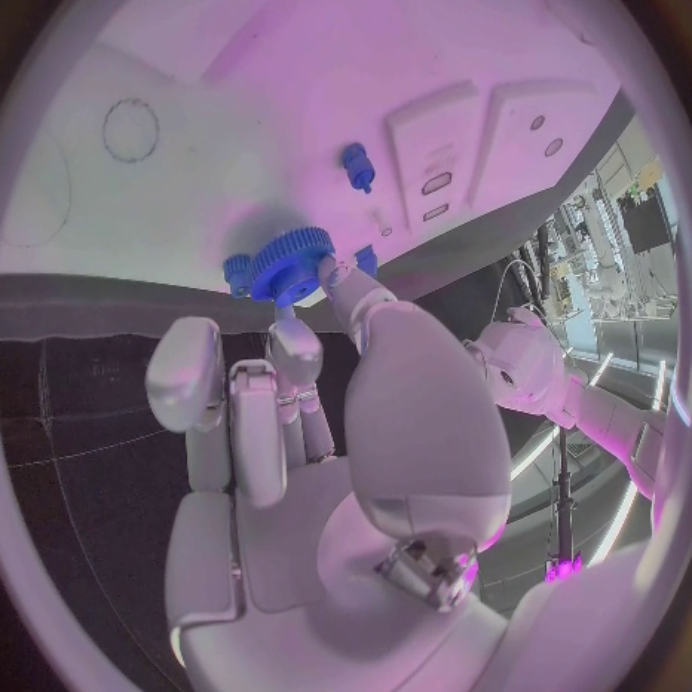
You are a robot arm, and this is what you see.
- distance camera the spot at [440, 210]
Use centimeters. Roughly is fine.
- 15 cm.
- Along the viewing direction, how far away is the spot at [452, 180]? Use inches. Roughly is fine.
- Approximately 5 in.
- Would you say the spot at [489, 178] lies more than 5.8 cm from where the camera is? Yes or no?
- Yes
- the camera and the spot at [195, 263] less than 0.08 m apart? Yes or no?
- No
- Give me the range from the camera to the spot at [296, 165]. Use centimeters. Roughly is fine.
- It's roughly 9 cm from the lens.
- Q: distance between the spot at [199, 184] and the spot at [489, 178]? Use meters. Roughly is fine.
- Best guess: 0.21 m.
